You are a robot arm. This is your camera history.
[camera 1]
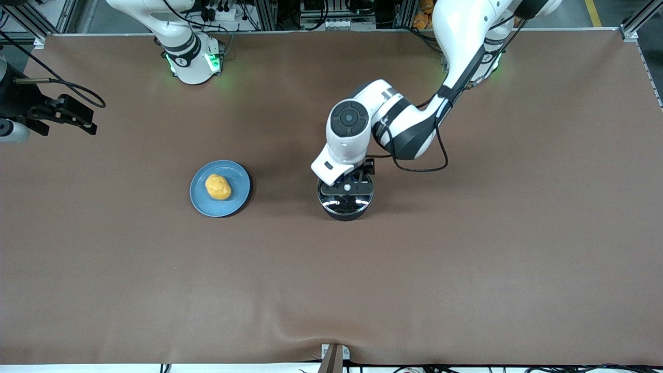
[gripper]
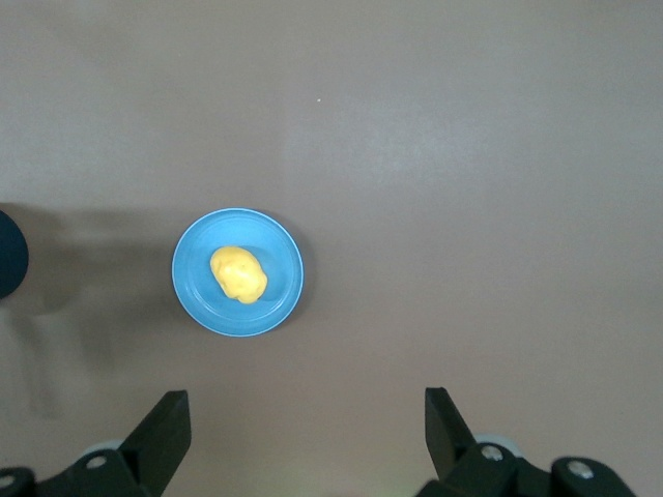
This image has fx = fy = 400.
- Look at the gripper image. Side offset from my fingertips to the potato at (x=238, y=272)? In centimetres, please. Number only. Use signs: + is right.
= -12.1
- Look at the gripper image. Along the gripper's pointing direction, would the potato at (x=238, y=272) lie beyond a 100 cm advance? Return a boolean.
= false
